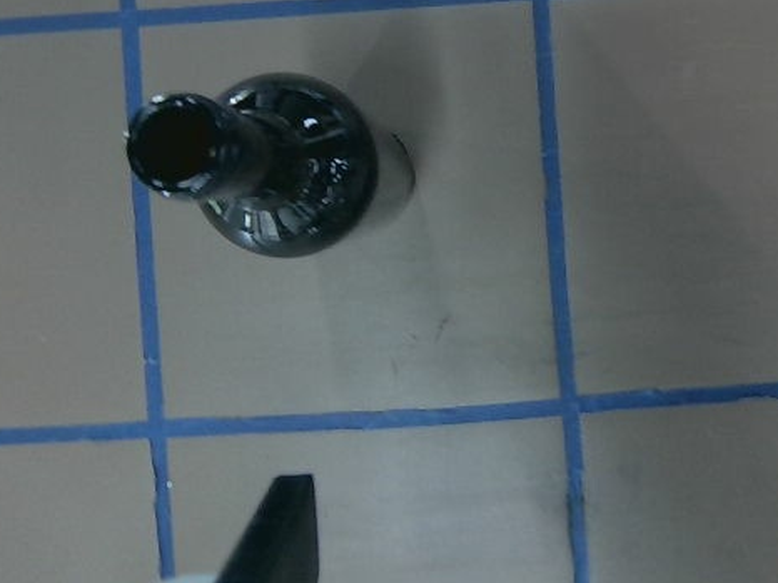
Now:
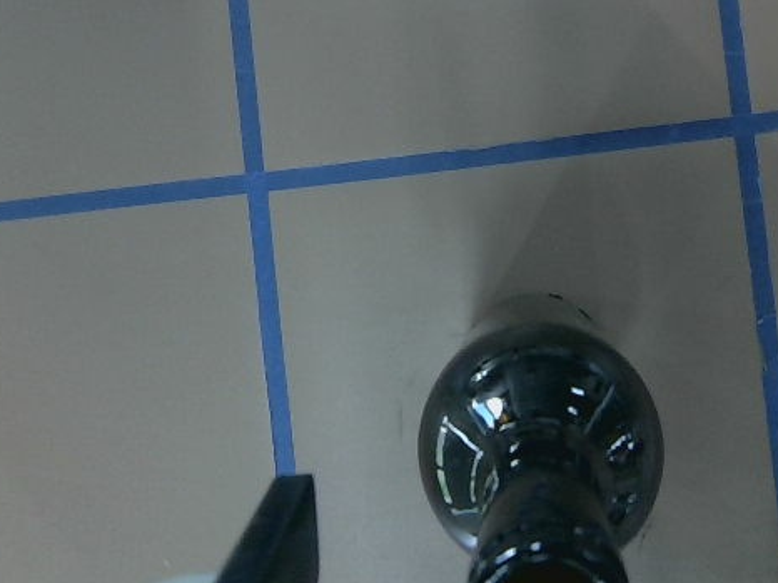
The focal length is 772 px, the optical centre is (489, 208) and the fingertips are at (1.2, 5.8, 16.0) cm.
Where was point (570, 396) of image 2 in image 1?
[303, 119]
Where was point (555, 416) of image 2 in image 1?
[287, 119]
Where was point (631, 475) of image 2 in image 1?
[340, 185]
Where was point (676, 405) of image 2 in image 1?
[472, 217]
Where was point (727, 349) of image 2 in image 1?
[517, 177]
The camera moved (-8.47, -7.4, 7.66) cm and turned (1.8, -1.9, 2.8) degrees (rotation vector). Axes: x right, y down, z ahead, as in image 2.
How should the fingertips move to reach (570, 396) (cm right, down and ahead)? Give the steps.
Match in image 1: (303, 119)
Lens distortion: small
Without the rotation = (303, 119) rotated by (-1.8, 1.9, -2.8) degrees = (327, 153)
Parallax in x = 327 - 570 = -243 px
Pixels from centre = 327 - 489 = -162 px
Depth = (focal length × move right - pixels from centre × move ahead) / parallax = (772 × (-8.47) - (-162) × 7.66) / (-243) = (-6538.84 - (-1240.92)) / (-243) = -5297.92 / (-243) = 21.8 cm
Right of the camera = (x - centre x) × depth / focal length = (570 - 489) × 21.8 / 772 = 2.3 cm
Down from the camera = (y - centre y) × depth / focal length = (396 - 208) × 21.8 / 772 = 5.3 cm
From the fingertips = (right, down, depth) - fingertips = (2.3, 5.3, 21.8) - (1.2, 5.8, 16.0) = (1.1, -0.5, 5.8) cm
Between the fingers? no
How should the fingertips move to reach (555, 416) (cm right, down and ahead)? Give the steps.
Match in image 1: (287, 119)
Lens distortion: small
Without the rotation = (287, 119) rotated by (-1.8, 1.9, -2.8) degrees = (311, 153)
Parallax in y = 153 - 416 = -263 px
Pixels from centre = 153 - 208 = -55 px
Depth = (focal length × move down - pixels from centre × move ahead) / parallax = (772 × (-7.4) - (-55) × 7.66) / (-263) = (-5712.8 - (-421.3)) / (-263) = -5291.5 / (-263) = 20.1 cm
Right of the camera = (x - centre x) × depth / focal length = (555 - 489) × 20.1 / 772 = 1.7 cm
Down from the camera = (y - centre y) × depth / focal length = (416 - 208) × 20.1 / 772 = 5.4 cm
From the fingertips = (right, down, depth) - fingertips = (1.7, 5.4, 20.1) - (1.2, 5.8, 16.0) = (0.5, -0.4, 4.1) cm
Between the fingers? no
